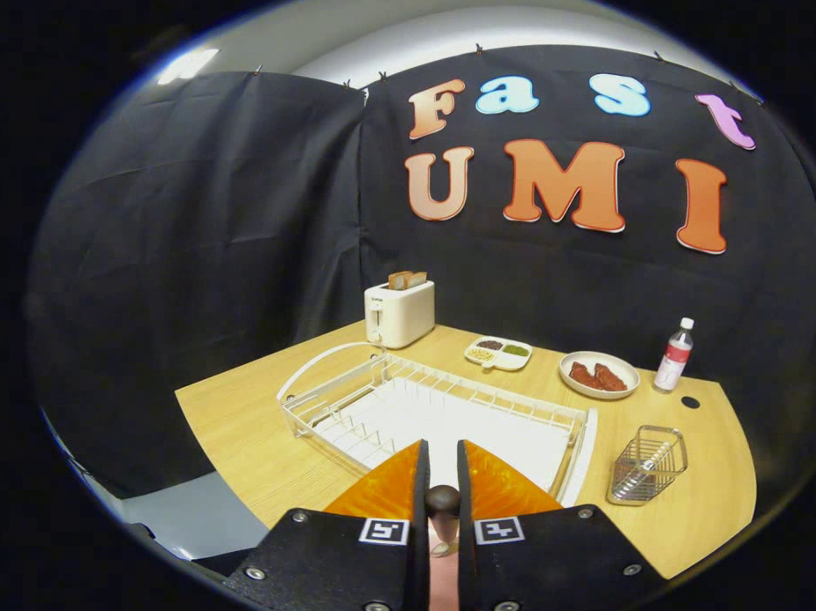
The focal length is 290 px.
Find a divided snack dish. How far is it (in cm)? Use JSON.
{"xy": [497, 353], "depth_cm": 71.9}
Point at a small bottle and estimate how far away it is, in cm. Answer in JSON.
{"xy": [674, 355], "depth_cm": 48.1}
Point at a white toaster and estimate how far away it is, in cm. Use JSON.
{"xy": [399, 313], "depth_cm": 70.5}
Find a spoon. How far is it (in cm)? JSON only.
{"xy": [443, 504], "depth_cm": 8.8}
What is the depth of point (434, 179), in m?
0.918
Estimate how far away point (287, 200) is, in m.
0.895
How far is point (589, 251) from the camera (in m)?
0.707
